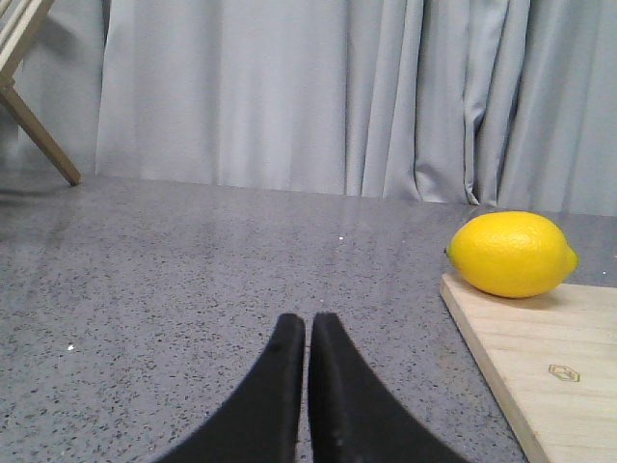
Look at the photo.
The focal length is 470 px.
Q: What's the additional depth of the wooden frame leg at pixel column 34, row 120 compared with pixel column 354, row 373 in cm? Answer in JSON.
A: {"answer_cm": 45.6}
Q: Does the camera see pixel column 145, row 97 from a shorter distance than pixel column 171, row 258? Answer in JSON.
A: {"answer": false}
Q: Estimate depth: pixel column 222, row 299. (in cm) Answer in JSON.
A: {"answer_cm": 37.8}
